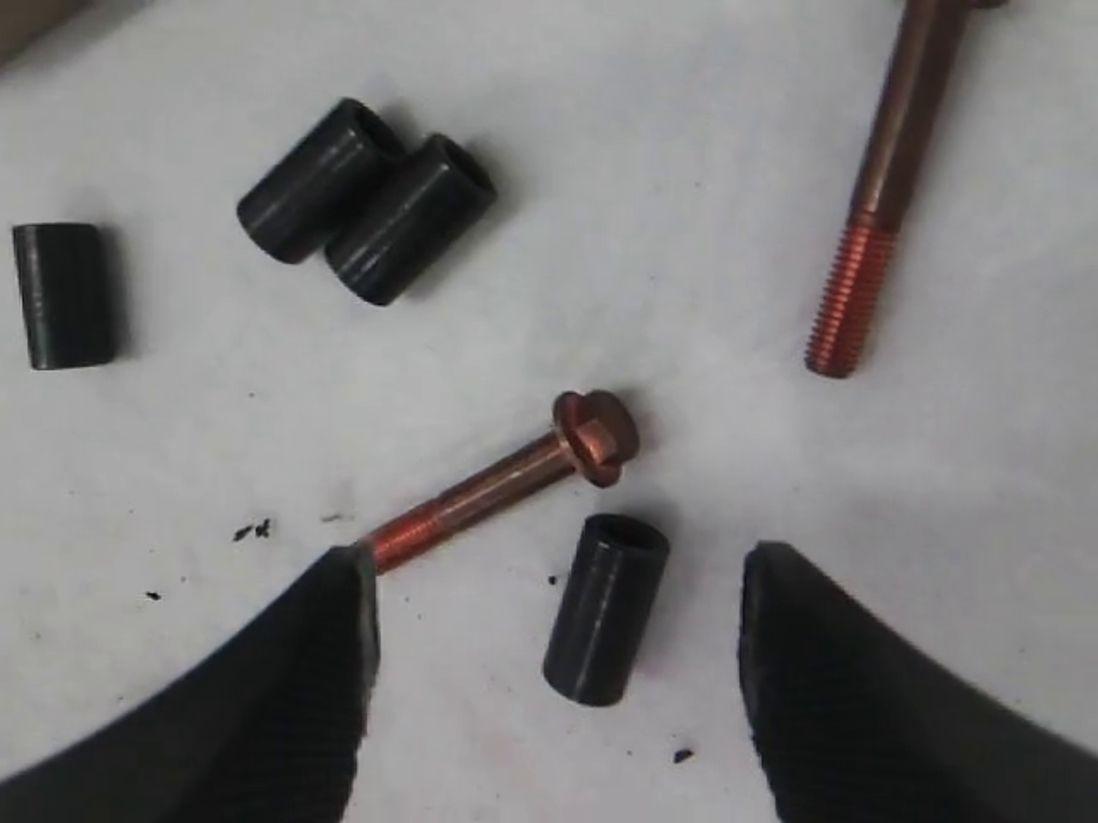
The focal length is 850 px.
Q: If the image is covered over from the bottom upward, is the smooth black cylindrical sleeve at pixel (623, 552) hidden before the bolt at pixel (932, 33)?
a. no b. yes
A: b. yes
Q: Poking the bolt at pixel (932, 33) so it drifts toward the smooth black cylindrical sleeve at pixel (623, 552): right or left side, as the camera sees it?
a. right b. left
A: a. right
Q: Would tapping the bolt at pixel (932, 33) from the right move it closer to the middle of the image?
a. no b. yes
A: b. yes
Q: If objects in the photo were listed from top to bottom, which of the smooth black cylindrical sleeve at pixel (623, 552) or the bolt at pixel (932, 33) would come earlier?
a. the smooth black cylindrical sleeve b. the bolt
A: b. the bolt
